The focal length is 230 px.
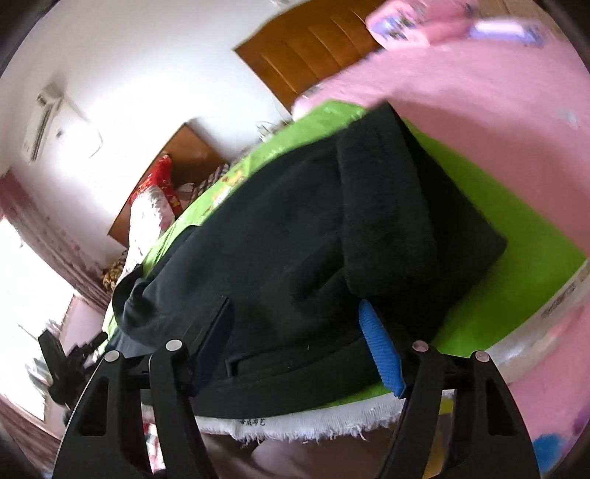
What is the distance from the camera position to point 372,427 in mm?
84

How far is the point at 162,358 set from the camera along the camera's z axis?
6.1 cm

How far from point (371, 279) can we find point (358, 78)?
1.03 metres

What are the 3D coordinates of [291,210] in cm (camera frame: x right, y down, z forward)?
(-0.3, -2.9, 19.3)

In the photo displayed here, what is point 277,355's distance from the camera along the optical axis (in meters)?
0.13

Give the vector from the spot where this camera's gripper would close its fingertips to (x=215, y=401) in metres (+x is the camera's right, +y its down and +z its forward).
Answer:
(-0.060, 0.080, 0.004)

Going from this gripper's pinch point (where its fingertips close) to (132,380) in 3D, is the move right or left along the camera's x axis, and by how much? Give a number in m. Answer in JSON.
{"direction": "left", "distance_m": 0.059}

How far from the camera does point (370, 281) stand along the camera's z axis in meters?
0.10

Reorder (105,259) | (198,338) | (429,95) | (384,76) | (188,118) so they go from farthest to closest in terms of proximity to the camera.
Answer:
1. (105,259)
2. (188,118)
3. (384,76)
4. (429,95)
5. (198,338)

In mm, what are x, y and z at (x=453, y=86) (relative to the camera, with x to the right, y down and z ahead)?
(372, -374, 338)

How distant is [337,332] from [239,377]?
0.07 metres

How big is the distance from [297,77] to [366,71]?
20.96 inches

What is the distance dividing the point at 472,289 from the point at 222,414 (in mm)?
182

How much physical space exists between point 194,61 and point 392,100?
143.3 cm

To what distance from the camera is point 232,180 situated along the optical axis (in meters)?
0.49

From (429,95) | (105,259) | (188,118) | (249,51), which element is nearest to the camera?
(429,95)

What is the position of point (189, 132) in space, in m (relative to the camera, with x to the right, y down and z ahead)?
(-0.769, -0.822, 1.394)

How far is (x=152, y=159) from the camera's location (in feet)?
4.91

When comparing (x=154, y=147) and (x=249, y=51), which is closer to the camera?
(x=249, y=51)

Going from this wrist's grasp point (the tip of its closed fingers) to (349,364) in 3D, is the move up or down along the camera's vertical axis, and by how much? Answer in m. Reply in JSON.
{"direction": "down", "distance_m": 0.028}

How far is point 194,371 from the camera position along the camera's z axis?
0.06 metres

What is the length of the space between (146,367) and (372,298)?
0.343 feet

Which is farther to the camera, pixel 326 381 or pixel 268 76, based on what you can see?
pixel 268 76

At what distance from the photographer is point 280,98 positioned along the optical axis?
1255mm

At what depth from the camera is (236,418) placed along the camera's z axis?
122 millimetres

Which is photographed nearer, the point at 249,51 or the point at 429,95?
the point at 429,95

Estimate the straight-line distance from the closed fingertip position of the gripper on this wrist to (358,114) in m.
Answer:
0.32
